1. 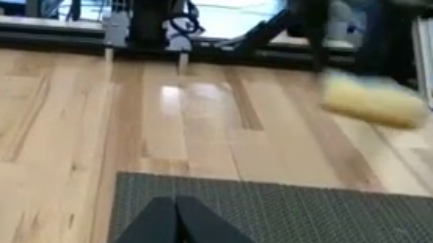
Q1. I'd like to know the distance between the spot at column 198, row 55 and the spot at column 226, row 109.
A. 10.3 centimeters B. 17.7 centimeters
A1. B.

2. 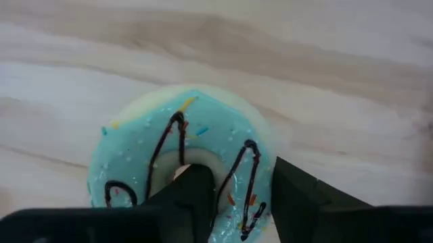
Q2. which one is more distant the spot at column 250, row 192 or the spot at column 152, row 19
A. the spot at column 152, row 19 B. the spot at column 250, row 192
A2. A.

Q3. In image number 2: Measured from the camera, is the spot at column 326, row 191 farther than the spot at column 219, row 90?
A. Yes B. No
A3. B.

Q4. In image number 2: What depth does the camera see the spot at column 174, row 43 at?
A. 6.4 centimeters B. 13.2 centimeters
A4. B.

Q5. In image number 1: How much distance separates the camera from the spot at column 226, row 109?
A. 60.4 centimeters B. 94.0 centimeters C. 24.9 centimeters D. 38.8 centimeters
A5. A.

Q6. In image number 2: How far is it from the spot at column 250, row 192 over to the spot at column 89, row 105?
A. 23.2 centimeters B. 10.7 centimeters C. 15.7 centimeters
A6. B.

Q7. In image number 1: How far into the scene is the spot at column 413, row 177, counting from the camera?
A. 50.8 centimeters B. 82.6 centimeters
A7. A.

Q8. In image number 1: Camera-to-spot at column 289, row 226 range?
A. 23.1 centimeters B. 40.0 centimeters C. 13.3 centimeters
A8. B.

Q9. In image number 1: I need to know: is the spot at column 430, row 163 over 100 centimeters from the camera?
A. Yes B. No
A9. B.

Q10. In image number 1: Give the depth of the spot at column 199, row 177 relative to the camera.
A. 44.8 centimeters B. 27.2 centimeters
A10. A.

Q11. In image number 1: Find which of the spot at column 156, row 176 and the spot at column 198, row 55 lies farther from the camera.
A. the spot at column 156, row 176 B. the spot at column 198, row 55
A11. B.

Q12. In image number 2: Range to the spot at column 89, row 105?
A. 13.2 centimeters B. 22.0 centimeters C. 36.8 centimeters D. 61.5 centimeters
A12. A.

